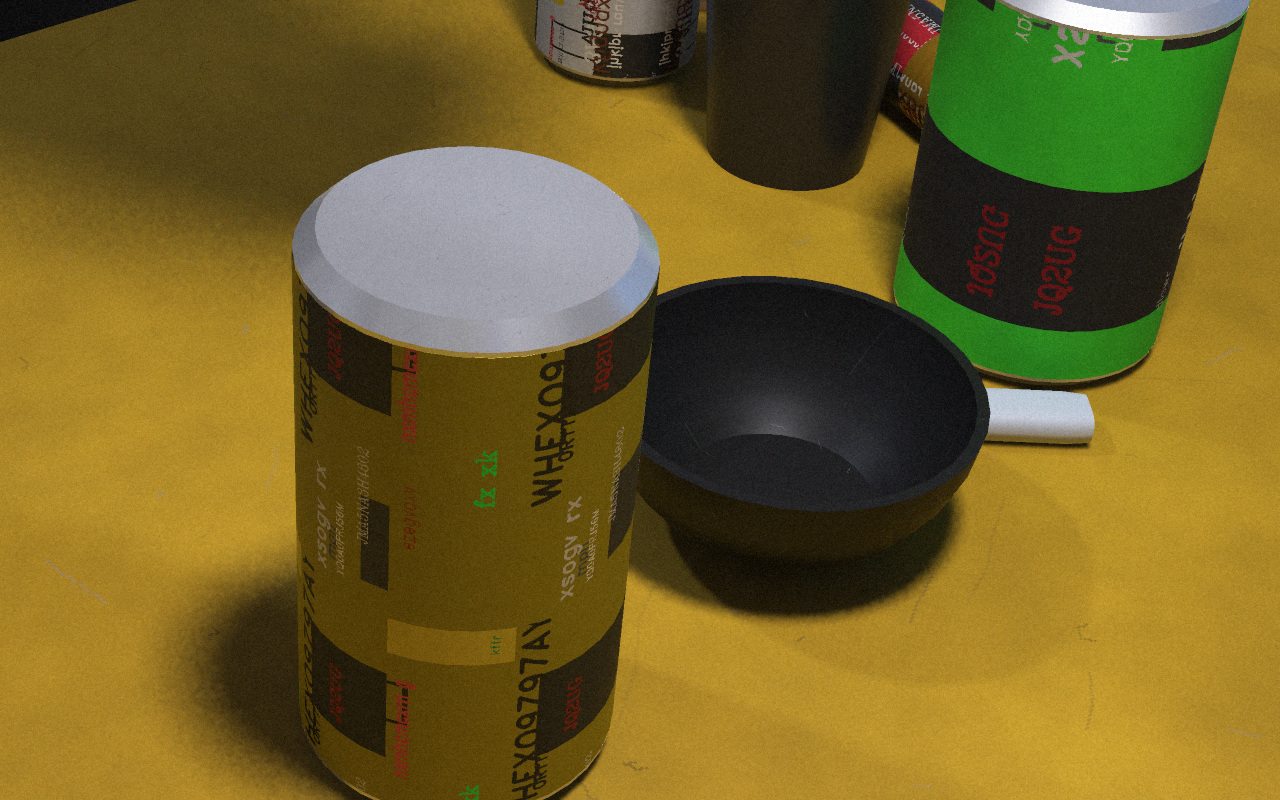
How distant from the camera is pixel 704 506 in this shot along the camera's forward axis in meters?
0.465

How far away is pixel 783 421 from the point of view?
53.4 cm

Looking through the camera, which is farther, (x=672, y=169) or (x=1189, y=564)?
(x=672, y=169)

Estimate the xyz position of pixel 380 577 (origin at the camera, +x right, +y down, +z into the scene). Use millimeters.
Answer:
(-48, 33, 389)

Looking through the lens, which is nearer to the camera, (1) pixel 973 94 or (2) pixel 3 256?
(1) pixel 973 94

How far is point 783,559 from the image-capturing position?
1.558ft

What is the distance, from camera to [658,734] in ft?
1.481

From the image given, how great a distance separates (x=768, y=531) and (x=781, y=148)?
0.196 metres

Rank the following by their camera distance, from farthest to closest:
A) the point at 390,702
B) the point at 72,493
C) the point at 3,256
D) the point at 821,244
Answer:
the point at 821,244
the point at 3,256
the point at 72,493
the point at 390,702

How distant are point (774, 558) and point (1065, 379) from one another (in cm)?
12.7

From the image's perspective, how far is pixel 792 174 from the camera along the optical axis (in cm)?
63.5

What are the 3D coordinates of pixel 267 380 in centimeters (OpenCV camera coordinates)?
(-9.5, -0.5, 54.1)

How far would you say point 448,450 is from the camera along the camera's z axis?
367mm

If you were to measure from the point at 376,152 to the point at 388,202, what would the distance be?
0.258 metres

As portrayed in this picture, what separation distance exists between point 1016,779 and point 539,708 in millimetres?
109

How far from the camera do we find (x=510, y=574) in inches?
15.20

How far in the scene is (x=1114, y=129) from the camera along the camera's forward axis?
0.517 meters
